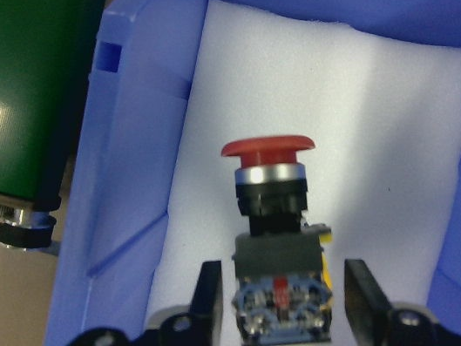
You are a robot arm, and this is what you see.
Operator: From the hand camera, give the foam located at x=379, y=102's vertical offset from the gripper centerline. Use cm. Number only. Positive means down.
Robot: -6.9
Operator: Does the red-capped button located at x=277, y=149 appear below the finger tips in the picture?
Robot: No.
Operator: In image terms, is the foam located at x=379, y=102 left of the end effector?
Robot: No.
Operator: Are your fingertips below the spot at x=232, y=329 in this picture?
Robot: No.
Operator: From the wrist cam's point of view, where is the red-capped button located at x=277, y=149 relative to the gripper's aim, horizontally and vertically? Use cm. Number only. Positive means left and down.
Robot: [0.2, -5.3]
